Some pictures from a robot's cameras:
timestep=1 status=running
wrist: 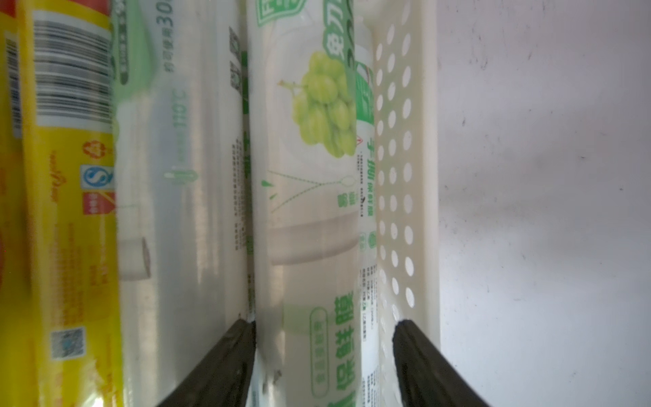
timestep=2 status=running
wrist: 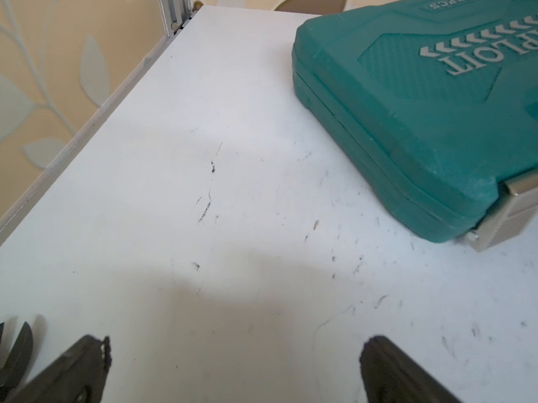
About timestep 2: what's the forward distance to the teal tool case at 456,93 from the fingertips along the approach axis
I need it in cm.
Around 11.0 cm to go.

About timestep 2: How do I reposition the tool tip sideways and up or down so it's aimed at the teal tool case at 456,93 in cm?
Move 13.5 cm to the right and 6.6 cm up to align with the teal tool case at 456,93.

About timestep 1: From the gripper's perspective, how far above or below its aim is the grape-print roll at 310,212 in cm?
Just 4.6 cm up.

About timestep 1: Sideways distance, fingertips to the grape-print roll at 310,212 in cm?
Maybe 0.5 cm to the left.

